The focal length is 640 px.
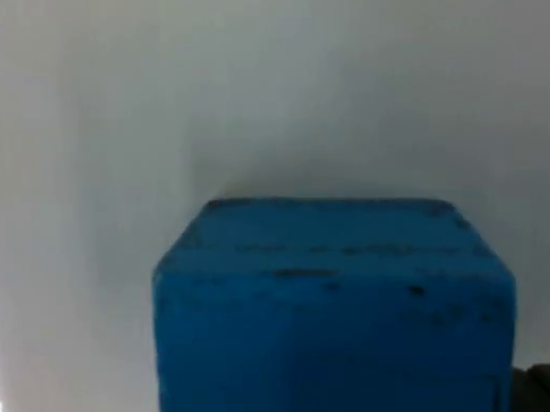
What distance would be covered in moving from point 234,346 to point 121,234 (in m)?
0.06

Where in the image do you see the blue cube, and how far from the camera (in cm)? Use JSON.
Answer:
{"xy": [334, 336], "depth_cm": 8.9}

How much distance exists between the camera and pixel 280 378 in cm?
9.1

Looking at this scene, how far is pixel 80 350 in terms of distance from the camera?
0.489 ft

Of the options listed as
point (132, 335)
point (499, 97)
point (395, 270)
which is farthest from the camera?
point (132, 335)

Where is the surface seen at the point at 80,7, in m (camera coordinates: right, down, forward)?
(-0.039, -0.039, 0.131)

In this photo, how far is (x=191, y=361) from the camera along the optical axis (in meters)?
0.09

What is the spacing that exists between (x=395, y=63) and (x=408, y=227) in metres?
0.03

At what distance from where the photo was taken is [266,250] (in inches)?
3.90

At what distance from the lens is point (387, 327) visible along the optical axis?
88 millimetres

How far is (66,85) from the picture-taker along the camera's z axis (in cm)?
13.5

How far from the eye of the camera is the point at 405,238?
10.4 cm

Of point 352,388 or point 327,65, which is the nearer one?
point 352,388

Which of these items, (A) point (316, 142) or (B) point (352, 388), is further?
(A) point (316, 142)

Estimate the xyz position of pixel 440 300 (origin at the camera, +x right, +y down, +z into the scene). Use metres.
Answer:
(0.022, 0.013, 0.086)

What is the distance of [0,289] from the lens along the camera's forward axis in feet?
0.48

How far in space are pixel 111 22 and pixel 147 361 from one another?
0.07 metres

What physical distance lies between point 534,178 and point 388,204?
2.9cm
